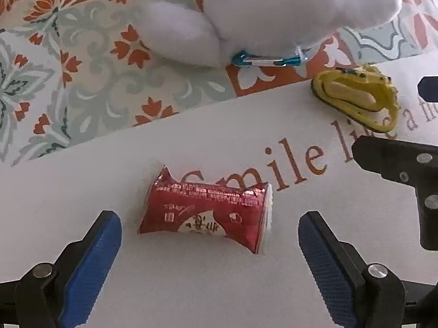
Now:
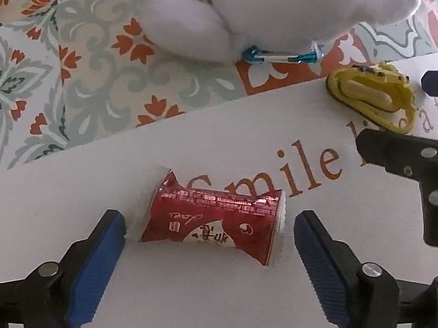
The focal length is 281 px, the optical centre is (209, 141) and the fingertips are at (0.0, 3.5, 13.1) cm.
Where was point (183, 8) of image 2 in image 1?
[177, 16]
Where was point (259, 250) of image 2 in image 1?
[248, 239]
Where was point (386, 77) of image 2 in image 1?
[368, 78]
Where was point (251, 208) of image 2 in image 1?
[240, 199]
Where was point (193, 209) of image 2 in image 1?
[186, 201]
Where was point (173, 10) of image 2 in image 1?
[168, 18]
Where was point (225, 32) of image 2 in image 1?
[216, 38]
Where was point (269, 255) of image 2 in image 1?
[258, 244]
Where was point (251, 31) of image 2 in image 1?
[240, 37]
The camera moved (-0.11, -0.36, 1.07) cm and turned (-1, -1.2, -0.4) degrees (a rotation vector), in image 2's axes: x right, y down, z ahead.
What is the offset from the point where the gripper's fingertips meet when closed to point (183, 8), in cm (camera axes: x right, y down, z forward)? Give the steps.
Match in image 1: (177, 16)
Lens distortion: too large to triangulate
Depth ~ 11.9 cm
Right of the camera ~ -1.2 cm
Down from the camera ~ -6.2 cm
Offset = (right, down, depth) - fingertips = (-1.2, -6.2, 11.9) - (0.0, 3.5, 13.1) = (-1.2, -9.7, -1.2) cm
Would the fingertips close on that exact spot? no
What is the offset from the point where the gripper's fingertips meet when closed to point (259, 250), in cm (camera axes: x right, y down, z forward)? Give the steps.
Match in image 1: (248, 239)
Lens distortion: too large to triangulate
Depth ~ 11.2 cm
Right of the camera ~ 2.1 cm
Down from the camera ~ 4.6 cm
Offset = (right, down, depth) - fingertips = (2.1, 4.6, 11.2) - (0.0, 3.5, 13.1) = (2.1, 1.1, -1.9) cm
Would the fingertips close on that exact spot? maybe
